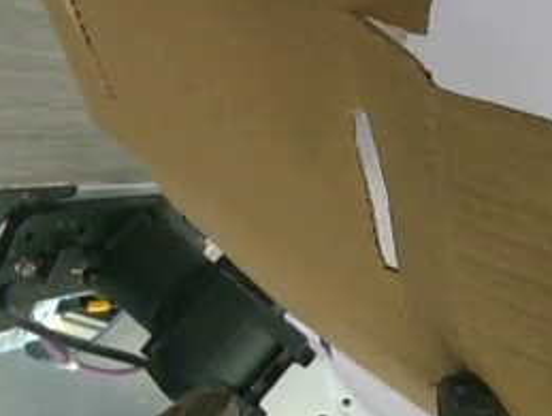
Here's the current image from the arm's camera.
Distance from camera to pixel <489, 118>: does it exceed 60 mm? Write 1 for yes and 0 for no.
1
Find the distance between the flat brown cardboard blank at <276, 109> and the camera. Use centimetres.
18.3 cm
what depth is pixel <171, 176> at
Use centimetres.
26.9 cm
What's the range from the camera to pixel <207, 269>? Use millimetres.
528 mm
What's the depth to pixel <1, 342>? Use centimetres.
55.5 cm
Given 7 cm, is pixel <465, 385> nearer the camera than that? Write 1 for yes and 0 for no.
0
